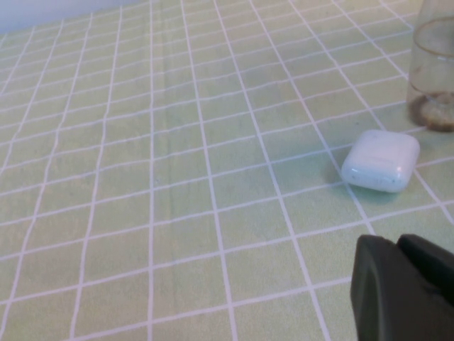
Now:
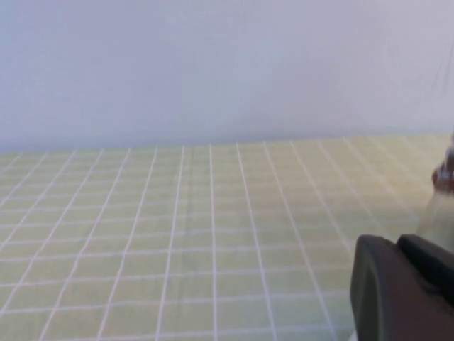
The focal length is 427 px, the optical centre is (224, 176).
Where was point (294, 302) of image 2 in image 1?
[286, 135]
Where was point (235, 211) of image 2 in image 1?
[216, 58]
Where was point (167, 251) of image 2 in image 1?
[149, 110]
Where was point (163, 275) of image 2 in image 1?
[149, 135]
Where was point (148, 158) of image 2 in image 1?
[114, 20]
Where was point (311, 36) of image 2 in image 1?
out of view
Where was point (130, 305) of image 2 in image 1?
[119, 168]
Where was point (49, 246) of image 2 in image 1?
[26, 127]
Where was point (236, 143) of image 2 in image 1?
out of view
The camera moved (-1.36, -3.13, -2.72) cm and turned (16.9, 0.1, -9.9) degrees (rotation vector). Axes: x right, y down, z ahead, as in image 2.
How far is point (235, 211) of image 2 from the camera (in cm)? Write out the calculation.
Same point in image 1: (216, 58)
Lens distortion: small
With the camera's turn undone = (216, 58) rotated by (-16.9, -0.1, 9.9) degrees = (225, 187)
Shift in y = 187 - 211 = -24 px
Pixels from centre = 187 - 176 = 11 px
Depth = (focal length * move down - pixels from centre * move ahead) / shift = (427 * (-3.13) - 11 * (-2.72)) / (-24) = (-1336.51 - (-29.92)) / (-24) = -1306.59 / (-24) = 54.4 cm
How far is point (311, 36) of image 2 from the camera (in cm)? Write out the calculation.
Same point in image 1: out of view, so can't triangulate
Depth ~ 69.8 cm
